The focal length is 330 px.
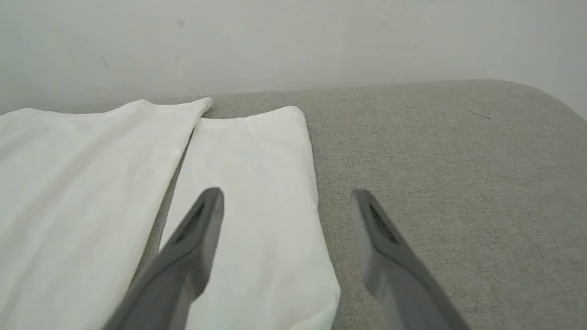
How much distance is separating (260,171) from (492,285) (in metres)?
0.164

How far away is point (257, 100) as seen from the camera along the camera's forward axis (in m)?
0.364

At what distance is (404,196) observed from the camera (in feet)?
0.773

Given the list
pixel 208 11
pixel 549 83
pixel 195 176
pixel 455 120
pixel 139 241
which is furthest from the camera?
pixel 549 83

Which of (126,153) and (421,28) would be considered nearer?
(126,153)

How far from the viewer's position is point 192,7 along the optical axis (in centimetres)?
41.4

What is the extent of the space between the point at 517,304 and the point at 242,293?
14.7 centimetres

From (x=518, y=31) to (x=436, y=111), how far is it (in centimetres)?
23.6

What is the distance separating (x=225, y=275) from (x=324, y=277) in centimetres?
5.7

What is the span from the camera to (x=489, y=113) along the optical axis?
326 millimetres

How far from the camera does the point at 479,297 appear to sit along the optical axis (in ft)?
0.596

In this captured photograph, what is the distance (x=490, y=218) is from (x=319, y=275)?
0.125 metres

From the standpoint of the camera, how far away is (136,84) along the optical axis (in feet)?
1.608

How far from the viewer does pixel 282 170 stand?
0.253 m

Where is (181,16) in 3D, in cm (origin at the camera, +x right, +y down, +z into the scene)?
(-14.6, -19.2, 42.2)

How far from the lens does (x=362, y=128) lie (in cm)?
30.5

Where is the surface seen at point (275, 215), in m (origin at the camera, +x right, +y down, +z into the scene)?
(-0.012, 0.033, 0.219)

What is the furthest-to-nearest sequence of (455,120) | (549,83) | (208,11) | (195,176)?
(549,83), (208,11), (455,120), (195,176)

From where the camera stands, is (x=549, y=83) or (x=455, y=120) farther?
(x=549, y=83)

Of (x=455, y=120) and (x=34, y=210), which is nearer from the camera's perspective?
(x=34, y=210)

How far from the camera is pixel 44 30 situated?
0.428 m

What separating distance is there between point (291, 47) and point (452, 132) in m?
0.251

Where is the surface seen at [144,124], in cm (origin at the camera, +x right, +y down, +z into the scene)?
(-14.6, -3.9, 32.0)
